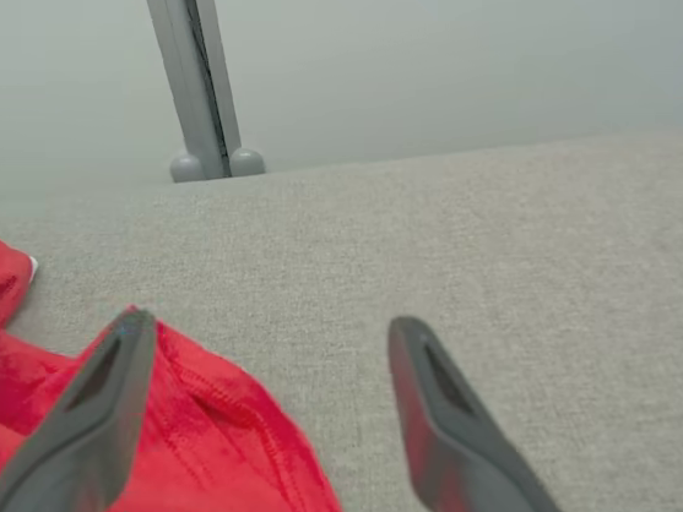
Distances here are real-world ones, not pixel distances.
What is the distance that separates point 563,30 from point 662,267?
40.1 cm

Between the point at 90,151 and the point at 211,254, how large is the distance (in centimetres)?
43.2

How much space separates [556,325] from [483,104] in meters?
0.444

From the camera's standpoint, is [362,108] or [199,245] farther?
[362,108]

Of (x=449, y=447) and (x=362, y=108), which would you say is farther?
(x=362, y=108)

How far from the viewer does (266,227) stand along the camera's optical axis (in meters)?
0.344

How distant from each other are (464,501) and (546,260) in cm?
24.0

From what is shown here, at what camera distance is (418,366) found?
94mm

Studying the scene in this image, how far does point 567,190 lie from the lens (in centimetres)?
35.2

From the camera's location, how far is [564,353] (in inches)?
9.84

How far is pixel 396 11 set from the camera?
602 mm

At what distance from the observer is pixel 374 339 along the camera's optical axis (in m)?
0.260

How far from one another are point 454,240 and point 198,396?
0.527 ft

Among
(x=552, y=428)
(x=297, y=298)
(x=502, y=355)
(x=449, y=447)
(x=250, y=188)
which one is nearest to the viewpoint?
(x=449, y=447)

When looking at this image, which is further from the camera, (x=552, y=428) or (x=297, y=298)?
(x=297, y=298)

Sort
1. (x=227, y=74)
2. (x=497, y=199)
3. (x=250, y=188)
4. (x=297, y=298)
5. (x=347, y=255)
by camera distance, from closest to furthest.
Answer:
(x=297, y=298) < (x=347, y=255) < (x=497, y=199) < (x=250, y=188) < (x=227, y=74)

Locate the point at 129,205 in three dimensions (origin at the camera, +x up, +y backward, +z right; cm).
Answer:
(3.4, -38.8, -14.0)

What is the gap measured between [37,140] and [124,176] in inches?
4.10

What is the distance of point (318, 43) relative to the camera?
24.34 inches

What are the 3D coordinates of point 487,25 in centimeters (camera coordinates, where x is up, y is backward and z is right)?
(22.3, -61.2, 13.9)

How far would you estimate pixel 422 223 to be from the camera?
33.2cm

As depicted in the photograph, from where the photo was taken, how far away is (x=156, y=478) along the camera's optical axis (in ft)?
0.659

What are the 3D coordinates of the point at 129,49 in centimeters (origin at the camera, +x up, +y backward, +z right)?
(21.3, -61.2, -21.8)
